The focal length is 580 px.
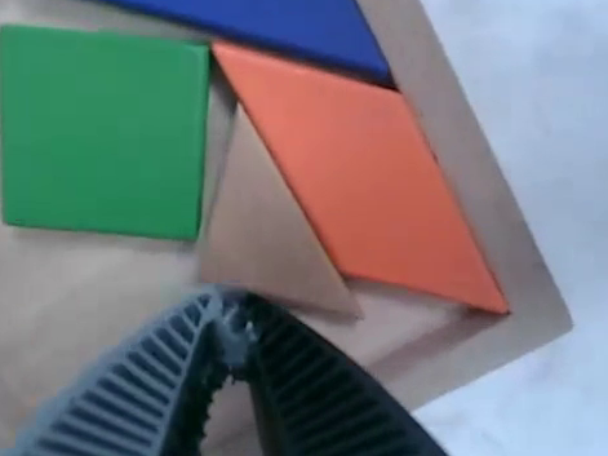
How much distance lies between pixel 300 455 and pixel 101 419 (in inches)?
1.18

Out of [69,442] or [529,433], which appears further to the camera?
[529,433]

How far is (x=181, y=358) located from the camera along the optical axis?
102 mm

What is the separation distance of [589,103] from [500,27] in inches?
0.93

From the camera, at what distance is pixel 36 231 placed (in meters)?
0.113

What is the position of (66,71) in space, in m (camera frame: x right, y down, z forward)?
(-0.041, -0.027, 0.097)

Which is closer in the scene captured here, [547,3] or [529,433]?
[547,3]

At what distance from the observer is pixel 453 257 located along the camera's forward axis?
0.374 feet

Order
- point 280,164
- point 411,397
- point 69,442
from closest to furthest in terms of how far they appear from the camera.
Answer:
point 69,442 < point 280,164 < point 411,397

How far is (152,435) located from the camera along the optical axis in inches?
3.40

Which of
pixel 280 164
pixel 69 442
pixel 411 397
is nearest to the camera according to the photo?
pixel 69 442

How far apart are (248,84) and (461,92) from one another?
38mm

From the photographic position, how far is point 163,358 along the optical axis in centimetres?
10.0

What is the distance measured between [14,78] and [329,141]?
0.184 ft

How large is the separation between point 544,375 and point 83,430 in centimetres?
9.8

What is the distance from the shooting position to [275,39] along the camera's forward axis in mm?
99

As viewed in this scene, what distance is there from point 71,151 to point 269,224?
0.038 m

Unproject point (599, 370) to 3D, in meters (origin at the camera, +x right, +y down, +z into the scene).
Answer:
(0.065, 0.031, 0.135)

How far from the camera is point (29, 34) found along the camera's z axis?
0.095 m

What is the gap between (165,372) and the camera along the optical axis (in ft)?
0.316

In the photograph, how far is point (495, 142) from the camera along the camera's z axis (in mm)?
117

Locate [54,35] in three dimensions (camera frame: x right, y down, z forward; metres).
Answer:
(-0.042, -0.033, 0.095)

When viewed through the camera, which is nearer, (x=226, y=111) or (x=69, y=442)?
(x=69, y=442)
